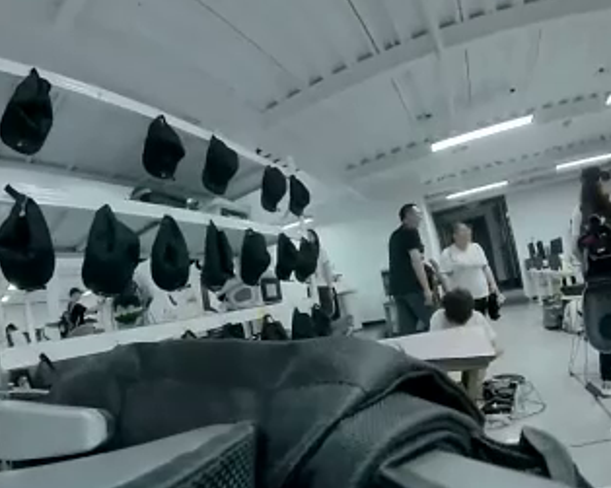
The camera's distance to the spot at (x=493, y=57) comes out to 2.36 m.
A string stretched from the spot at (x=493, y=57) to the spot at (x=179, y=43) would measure 2.72 m.
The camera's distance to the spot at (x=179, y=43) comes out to 1.82 m.
